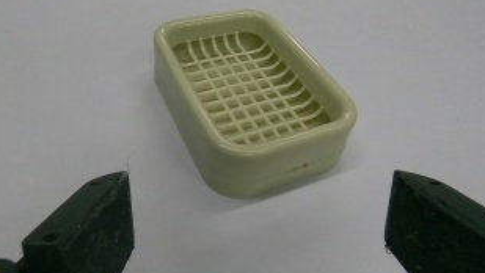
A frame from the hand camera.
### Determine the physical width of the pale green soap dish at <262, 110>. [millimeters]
About 89 millimeters.

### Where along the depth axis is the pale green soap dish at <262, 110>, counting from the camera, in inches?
It's roughly 7.7 inches from the lens.

